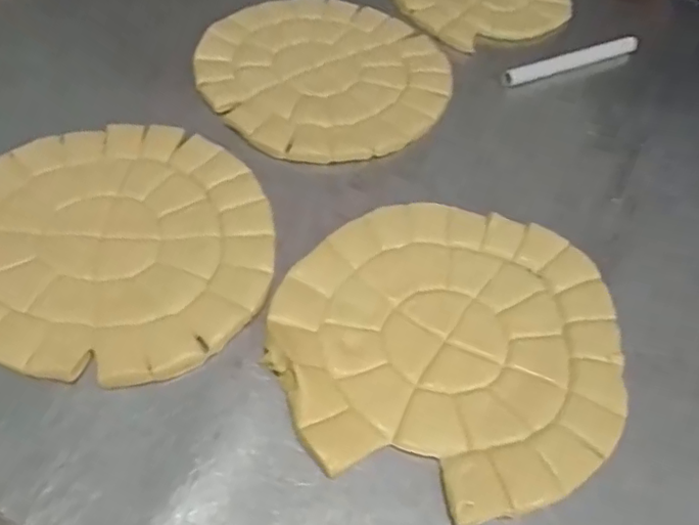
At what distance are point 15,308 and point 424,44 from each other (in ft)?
1.884

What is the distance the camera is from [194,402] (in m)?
0.476

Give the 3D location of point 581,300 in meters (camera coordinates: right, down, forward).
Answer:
(0.220, 0.036, 0.573)

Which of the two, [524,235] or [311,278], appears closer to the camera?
[311,278]

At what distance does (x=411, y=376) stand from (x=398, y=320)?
55 mm

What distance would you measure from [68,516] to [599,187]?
0.617m

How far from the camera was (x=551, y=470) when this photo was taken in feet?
1.549

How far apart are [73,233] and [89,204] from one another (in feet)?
0.120

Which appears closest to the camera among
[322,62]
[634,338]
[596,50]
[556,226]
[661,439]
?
[661,439]

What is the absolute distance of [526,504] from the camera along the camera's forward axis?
0.455 metres

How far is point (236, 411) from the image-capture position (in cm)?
47.7

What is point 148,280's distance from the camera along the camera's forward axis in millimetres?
536

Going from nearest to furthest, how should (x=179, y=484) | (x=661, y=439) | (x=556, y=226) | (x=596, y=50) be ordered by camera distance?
1. (x=179, y=484)
2. (x=661, y=439)
3. (x=556, y=226)
4. (x=596, y=50)

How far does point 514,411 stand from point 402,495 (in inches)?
4.77

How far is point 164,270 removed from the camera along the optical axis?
0.542 metres

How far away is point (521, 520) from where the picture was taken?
1.474 feet

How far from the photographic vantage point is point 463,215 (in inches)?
24.73

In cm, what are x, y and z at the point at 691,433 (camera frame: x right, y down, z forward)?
(29.2, 14.7, 51.8)

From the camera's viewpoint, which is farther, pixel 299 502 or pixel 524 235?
pixel 524 235

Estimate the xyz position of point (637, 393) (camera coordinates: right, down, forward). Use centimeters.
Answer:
(25.0, 11.4, 52.6)

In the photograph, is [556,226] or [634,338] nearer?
[634,338]

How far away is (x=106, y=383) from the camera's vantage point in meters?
0.475

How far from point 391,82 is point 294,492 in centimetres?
49.2
